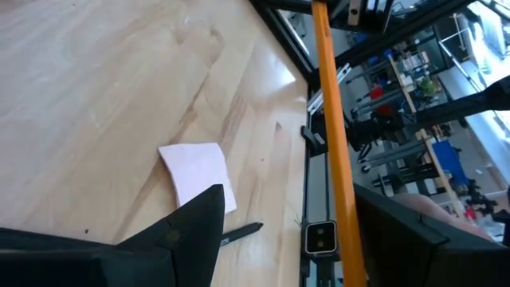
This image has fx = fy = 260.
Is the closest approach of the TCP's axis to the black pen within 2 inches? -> No.
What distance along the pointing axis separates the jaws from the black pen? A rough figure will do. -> 5 inches more.
